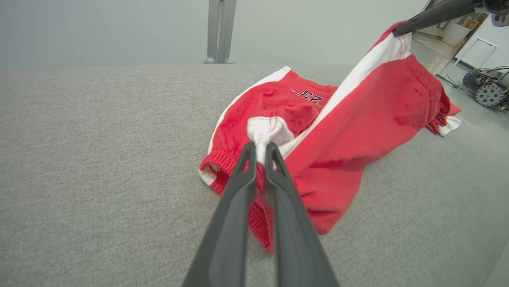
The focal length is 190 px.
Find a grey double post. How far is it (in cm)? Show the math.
Pixel: (220, 31)
Edge pixels: (207, 31), (232, 32)
Apparent size = √((232 - 207)² + (32 - 31)²) = 25 px
Physical size ≈ 8.0 cm
Depth = focal length · physical size / apparent size = 190 · 8.0 / 25 = 60.8 cm
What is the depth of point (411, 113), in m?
0.254
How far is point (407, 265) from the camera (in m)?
0.190
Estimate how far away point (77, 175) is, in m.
0.173
